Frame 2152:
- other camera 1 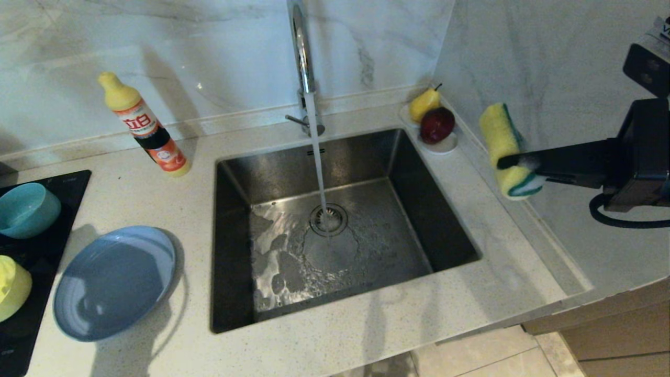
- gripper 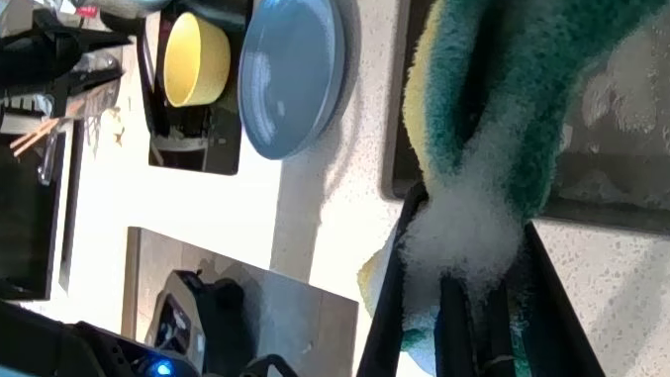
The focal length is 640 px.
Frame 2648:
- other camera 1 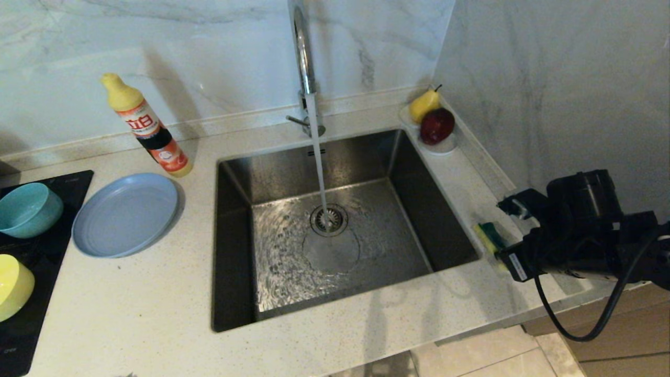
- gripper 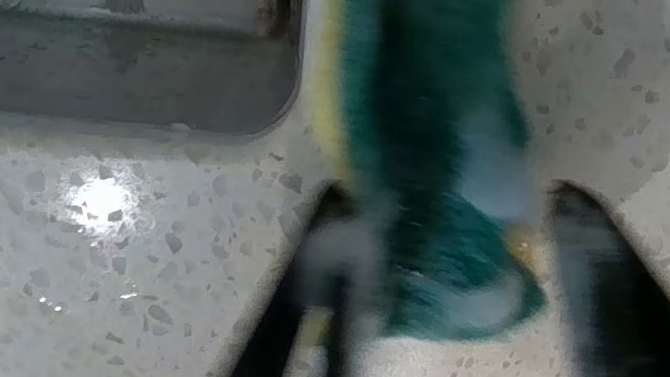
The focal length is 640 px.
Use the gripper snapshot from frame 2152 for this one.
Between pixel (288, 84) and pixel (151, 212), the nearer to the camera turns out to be pixel (288, 84).
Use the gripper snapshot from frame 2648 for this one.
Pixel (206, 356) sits 164 millimeters from the camera.
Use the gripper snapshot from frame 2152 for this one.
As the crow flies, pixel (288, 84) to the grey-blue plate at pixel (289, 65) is 22 millimeters.
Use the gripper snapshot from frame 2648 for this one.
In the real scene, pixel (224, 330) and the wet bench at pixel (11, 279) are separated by 50 millimeters, point to point.
